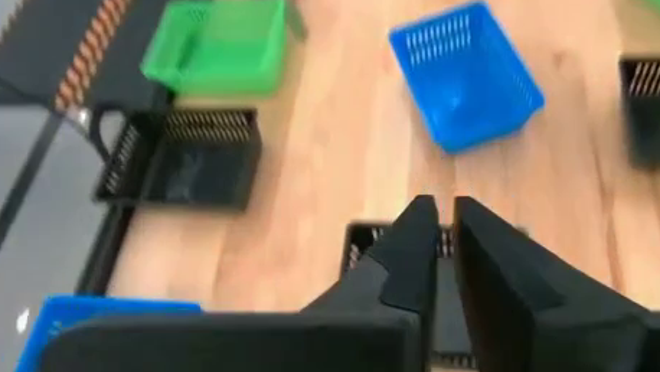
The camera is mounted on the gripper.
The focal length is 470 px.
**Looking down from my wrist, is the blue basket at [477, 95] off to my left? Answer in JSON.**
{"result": false}

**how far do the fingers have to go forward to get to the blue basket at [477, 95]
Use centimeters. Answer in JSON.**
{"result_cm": 40.8}

